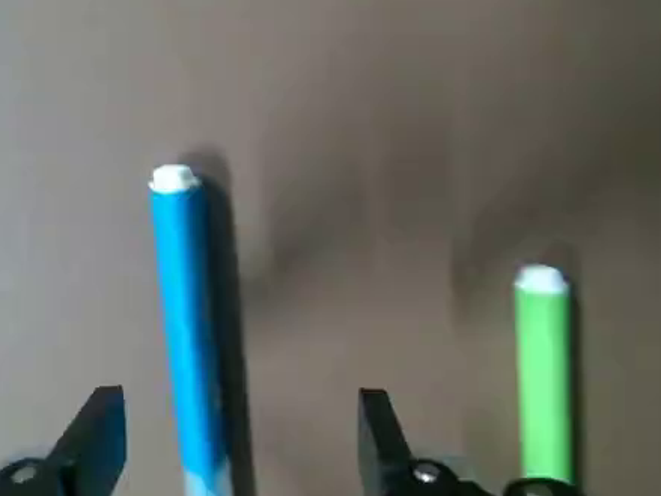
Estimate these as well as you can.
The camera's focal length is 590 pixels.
Left of the end effector or right of it, where's the blue marker at <187, 320>?
left
How much approach distance remains between the fingertips and the blue marker at <187, 320>?
2.6 cm
left or right of the jaws: the green marker at <544, 382>
right
Along the line the hand is pointing, how far ahead of the fingertips does the green marker at <544, 382> lie?
3.5 cm
